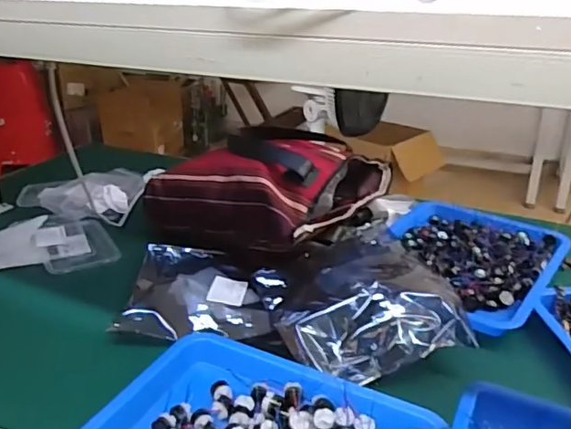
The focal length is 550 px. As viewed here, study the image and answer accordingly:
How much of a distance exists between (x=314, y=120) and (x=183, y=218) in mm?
460

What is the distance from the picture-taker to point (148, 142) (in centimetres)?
264.1

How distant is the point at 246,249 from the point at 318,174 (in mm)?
164

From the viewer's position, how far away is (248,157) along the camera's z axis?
865 mm

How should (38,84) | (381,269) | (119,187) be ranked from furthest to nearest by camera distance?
(38,84), (119,187), (381,269)

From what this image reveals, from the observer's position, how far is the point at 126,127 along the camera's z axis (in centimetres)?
261.0

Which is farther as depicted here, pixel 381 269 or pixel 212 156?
pixel 212 156

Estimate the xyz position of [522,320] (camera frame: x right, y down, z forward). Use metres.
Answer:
(0.301, 0.134, 0.728)

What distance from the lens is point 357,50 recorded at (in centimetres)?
33.1

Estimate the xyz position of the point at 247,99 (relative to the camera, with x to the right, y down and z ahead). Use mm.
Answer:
(-198, -593, 2814)

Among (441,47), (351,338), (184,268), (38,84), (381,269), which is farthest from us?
(38,84)

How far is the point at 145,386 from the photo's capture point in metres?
0.606

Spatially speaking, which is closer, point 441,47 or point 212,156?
point 441,47

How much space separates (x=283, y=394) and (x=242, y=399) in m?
0.047

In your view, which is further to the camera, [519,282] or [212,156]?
[212,156]

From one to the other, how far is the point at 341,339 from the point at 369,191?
1.327ft

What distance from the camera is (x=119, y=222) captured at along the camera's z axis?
92.8 cm

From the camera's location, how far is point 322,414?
0.561 metres

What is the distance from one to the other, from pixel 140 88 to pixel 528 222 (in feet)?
6.916

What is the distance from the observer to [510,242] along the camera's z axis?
0.899m

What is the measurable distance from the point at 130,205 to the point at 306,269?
15.56 inches

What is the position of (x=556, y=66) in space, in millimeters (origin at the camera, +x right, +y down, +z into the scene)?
(140, -78, 290)

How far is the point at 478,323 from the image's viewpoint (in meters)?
0.736
